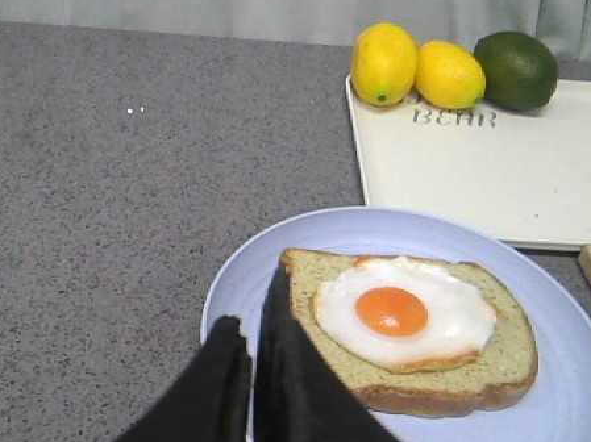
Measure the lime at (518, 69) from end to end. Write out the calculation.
True size ≈ 7.7 cm
Opposite edges: (509, 30), (528, 108)
Size in the image = √((528 - 509)² + (108 - 30)²) = 80 px
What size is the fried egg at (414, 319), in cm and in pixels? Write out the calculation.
True size ≈ 9.1 cm
Opposite edges: (337, 277), (479, 354)
Size in the image = √((479 - 337)² + (354 - 277)²) = 162 px
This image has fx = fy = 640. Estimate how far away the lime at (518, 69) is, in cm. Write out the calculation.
Distance = focal length × true size / size in the image = 640 × 7.7 / 80 = 61.6 cm
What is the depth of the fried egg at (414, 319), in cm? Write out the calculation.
Distance = focal length × true size / size in the image = 640 × 9.1 / 162 = 36.0 cm
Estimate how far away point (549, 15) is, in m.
0.72
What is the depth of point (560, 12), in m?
0.71
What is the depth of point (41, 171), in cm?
51.0
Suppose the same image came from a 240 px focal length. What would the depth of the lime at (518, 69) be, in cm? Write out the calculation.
Distance = focal length × true size / size in the image = 240 × 7.7 / 80 = 23.1 cm
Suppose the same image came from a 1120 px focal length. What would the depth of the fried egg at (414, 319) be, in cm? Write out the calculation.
Distance = focal length × true size / size in the image = 1120 × 9.1 / 162 = 62.9 cm
